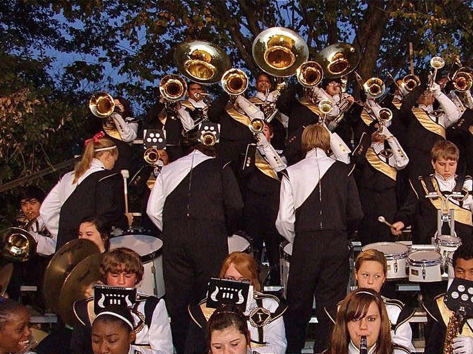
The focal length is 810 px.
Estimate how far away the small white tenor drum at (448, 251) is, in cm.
689.1
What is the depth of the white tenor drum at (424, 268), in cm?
667.2
